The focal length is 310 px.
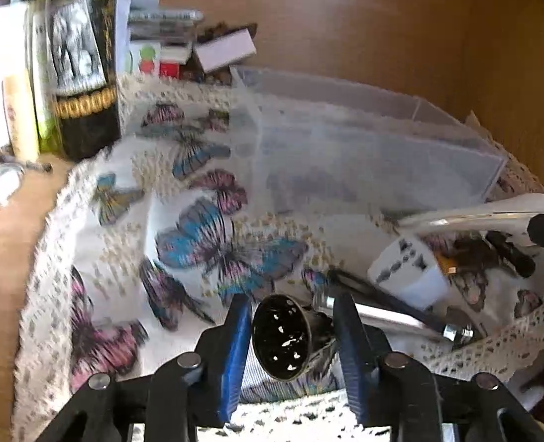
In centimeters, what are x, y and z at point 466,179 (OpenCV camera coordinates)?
(18.2, -4.0, 24.4)

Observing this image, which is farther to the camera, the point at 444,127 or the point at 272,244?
the point at 444,127

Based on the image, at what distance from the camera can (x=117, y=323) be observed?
0.426ft

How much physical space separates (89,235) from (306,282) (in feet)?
0.46

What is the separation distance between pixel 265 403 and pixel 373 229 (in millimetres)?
157

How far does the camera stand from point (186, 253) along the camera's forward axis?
179 millimetres

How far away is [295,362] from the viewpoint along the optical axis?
0.10 metres

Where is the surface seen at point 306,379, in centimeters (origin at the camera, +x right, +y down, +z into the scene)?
(1.5, 7.4, 12.9)

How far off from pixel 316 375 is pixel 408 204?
17.6 centimetres

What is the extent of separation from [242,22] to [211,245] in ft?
1.14

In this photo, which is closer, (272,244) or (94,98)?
(272,244)

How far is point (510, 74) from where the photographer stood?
0.36 m

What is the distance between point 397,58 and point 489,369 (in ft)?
1.62

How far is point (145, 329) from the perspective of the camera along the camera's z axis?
0.13m

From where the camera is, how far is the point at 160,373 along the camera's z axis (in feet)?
0.22

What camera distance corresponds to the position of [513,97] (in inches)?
14.43

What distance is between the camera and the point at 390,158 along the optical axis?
0.682 feet

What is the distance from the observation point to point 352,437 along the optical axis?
4.14 inches

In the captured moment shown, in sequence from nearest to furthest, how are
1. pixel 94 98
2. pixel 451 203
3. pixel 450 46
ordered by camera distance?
pixel 94 98 < pixel 451 203 < pixel 450 46

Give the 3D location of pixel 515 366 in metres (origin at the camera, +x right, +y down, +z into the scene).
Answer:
(0.156, 0.095, 0.134)

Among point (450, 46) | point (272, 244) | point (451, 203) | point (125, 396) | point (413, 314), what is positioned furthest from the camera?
point (450, 46)

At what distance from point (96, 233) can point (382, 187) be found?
0.21 meters

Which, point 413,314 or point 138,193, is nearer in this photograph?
point 413,314
